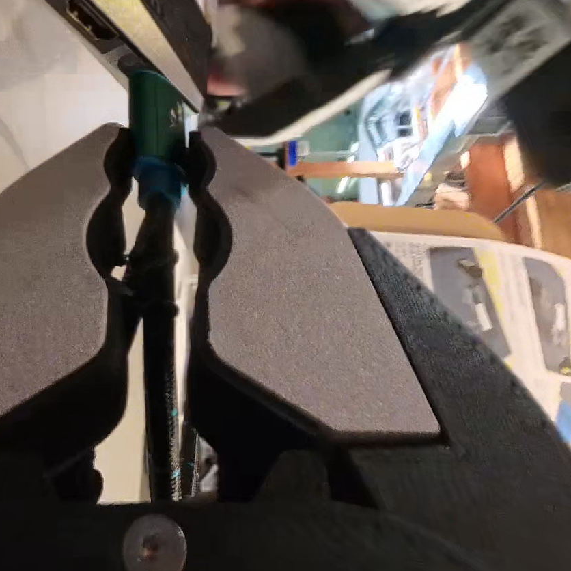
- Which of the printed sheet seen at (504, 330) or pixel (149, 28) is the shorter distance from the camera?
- Pixel (149, 28)
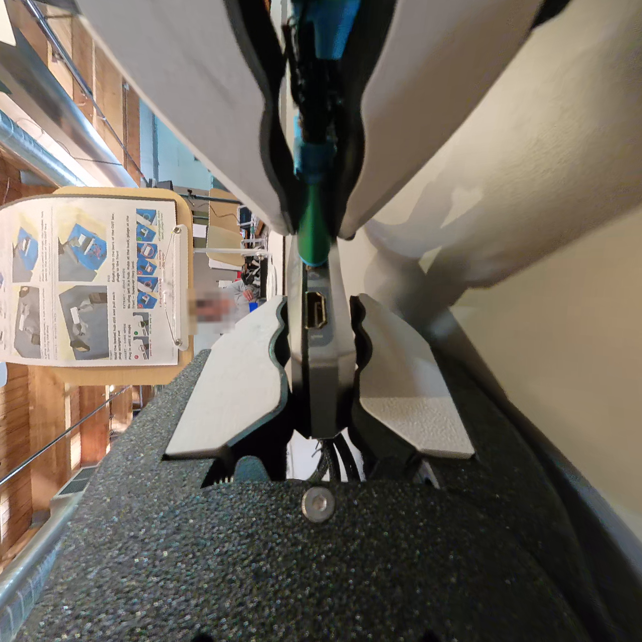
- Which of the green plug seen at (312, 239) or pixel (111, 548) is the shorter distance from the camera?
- Pixel (111, 548)
